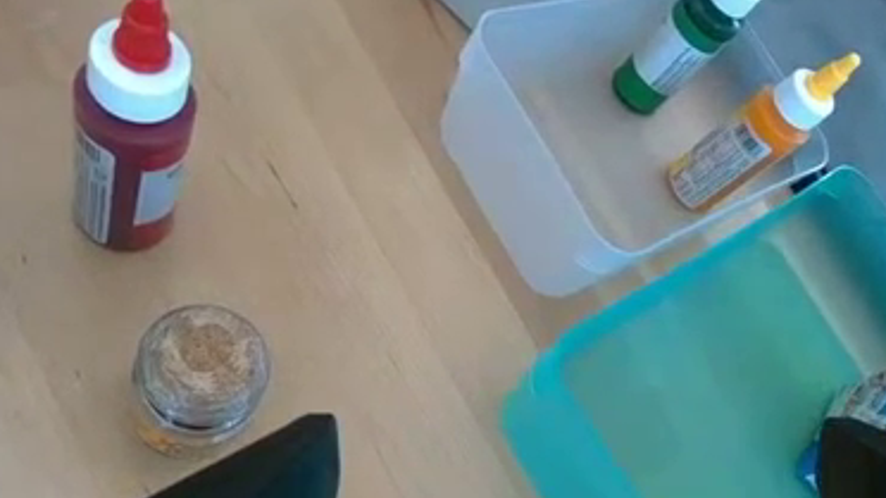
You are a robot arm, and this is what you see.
Prompt: In a depth image where larger numbers mean farther from the camera, which would have the larger value, the small jar at (201, 372) or the green-capped bottle at (696, 27)? Return JSON.
Response: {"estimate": "the green-capped bottle"}

Prompt: Which side of the frame, left or right, holds the green-capped bottle at (696, 27)? Return JSON.
Response: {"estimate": "right"}

Prompt: Rotate the picture 90 degrees anticlockwise: which edge, top or bottom, is the green-capped bottle at (696, 27) now closer to? Return JSON.
Response: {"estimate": "top"}

Prompt: If someone pokes the left side of the orange-capped bottle at (756, 146) from the camera's perspective, does it slide farther or closer with respect to the red bottle at (132, 122)? Return JSON.
Response: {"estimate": "farther"}

Prompt: Relative to the red bottle at (132, 122), is steering to the left a move toward or away from it? Return JSON.
Response: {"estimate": "toward"}

Prompt: If this photo were rotated 90 degrees counterclockwise, would the small jar at (201, 372) be above or below the orange-capped bottle at (756, 146)? Return JSON.
Response: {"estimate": "below"}

